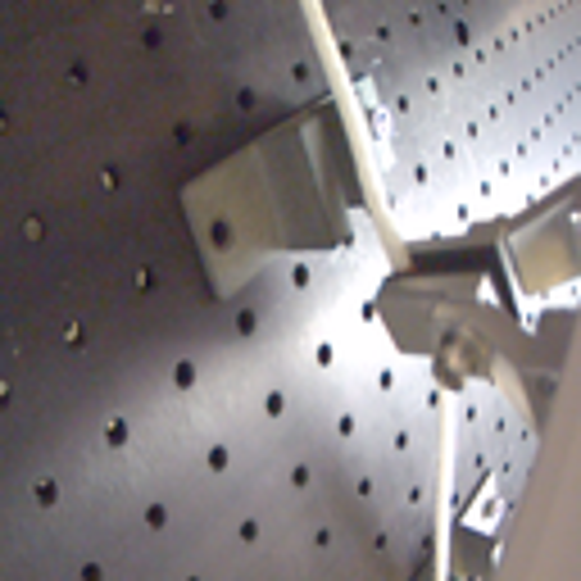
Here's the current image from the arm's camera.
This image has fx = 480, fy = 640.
What is the depth value of the surface at (220, 492)?
A) 0.232 m
B) 0.152 m
=> B) 0.152 m
What's the camera's distance to the surface at (15, 383)?
A) 0.113 m
B) 0.061 m
=> A) 0.113 m
Hey, which is nearer the camera, the surface at (333, 465) or the surface at (147, 265)?
A) the surface at (147, 265)
B) the surface at (333, 465)
=> A) the surface at (147, 265)
Check the photo: how much farther is the surface at (528, 170) than the surface at (179, 383)?
A) 0.069 m
B) 0.121 m
C) 0.040 m
D) 0.211 m
=> B) 0.121 m
